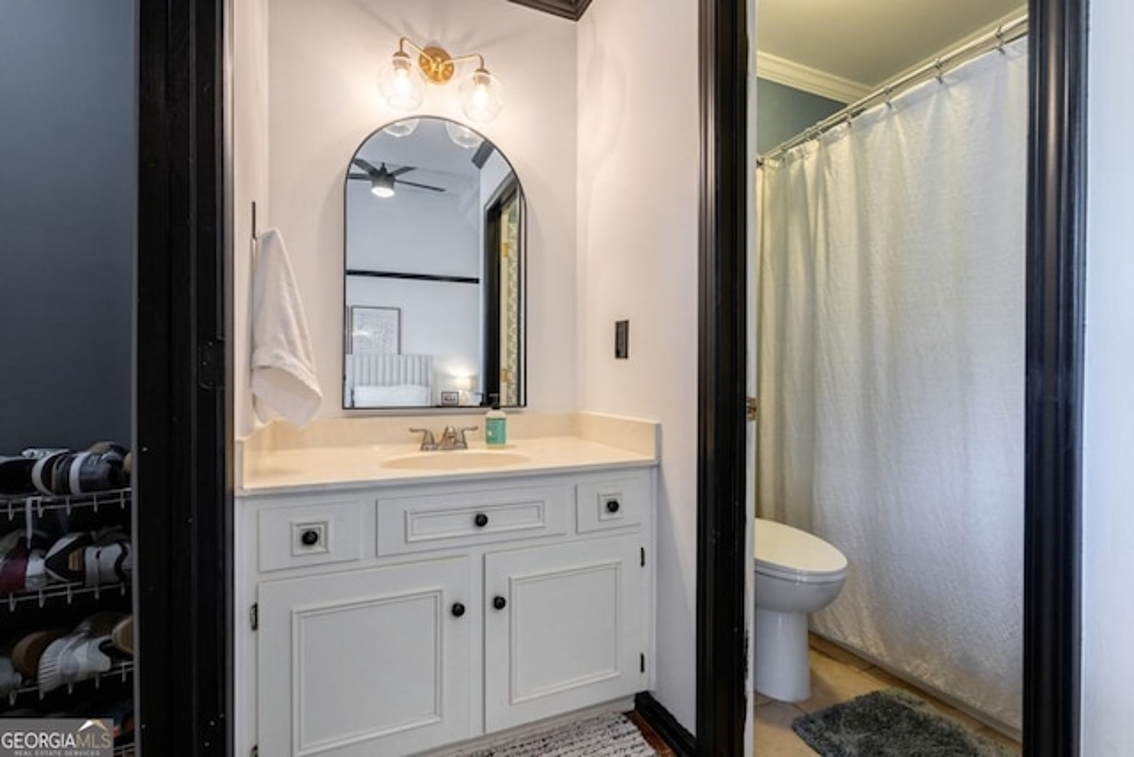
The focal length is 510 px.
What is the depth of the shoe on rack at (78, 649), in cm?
106.2
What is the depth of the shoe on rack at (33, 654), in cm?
104.3
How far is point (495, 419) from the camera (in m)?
1.862
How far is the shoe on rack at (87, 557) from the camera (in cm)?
107.5
